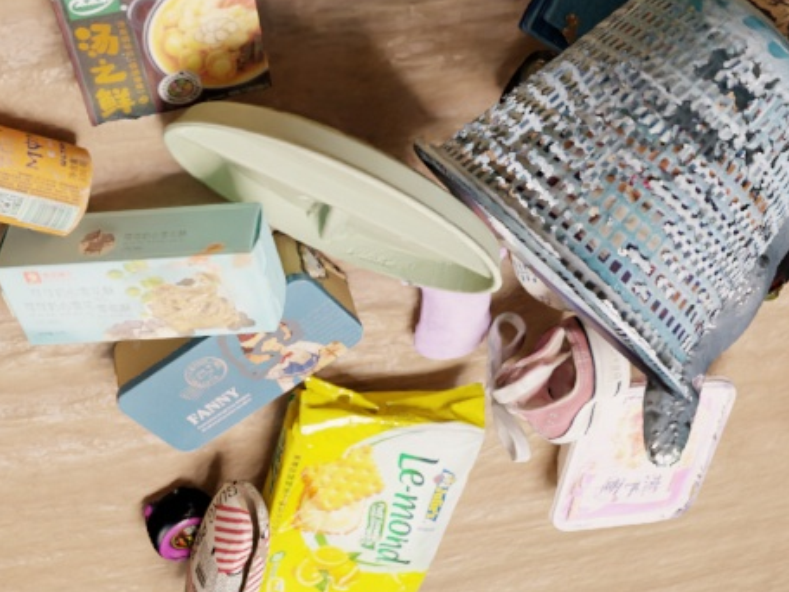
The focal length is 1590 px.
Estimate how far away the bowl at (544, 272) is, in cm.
117.7
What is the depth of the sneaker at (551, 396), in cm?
119.1
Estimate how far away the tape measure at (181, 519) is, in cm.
125.7
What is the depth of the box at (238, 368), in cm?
113.4
